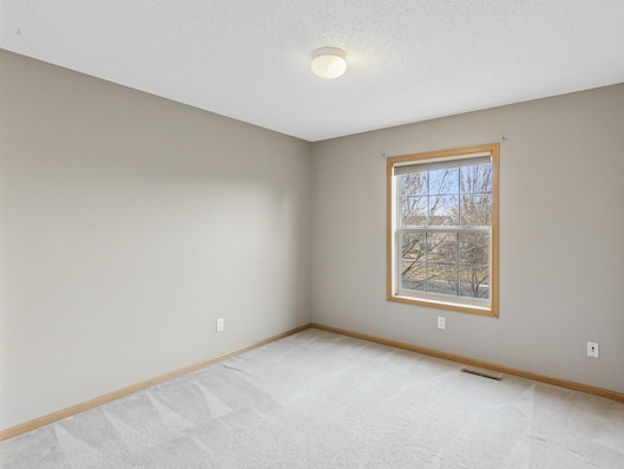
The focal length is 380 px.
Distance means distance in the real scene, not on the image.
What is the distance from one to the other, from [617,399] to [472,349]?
3.60ft

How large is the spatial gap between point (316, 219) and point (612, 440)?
336 centimetres

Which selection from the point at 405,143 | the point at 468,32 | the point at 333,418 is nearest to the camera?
the point at 468,32

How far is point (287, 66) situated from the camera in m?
2.57

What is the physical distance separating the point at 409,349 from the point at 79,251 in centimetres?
304

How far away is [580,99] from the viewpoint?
288 centimetres

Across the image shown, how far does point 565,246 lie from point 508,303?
67 centimetres

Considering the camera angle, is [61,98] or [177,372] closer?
[61,98]

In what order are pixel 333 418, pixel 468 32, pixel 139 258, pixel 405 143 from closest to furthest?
1. pixel 468 32
2. pixel 333 418
3. pixel 139 258
4. pixel 405 143

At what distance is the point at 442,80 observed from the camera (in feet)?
9.04

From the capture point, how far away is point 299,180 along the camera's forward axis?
15.0 feet

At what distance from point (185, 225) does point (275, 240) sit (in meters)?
1.12

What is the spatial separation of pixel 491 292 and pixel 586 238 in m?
0.88

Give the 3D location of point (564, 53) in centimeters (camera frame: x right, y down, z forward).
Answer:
(158, -113, 229)

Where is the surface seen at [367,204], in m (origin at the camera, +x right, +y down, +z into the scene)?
(0.62, -0.33, 4.20)

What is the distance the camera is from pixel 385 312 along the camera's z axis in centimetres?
407

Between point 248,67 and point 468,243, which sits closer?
point 248,67

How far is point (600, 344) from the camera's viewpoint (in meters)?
2.81

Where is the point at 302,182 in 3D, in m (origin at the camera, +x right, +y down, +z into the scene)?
(-0.11, -0.63, 4.62)

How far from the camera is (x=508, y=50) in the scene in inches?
89.2

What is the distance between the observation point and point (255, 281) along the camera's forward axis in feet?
13.3

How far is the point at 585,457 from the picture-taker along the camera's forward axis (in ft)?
6.77

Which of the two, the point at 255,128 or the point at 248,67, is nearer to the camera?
the point at 248,67
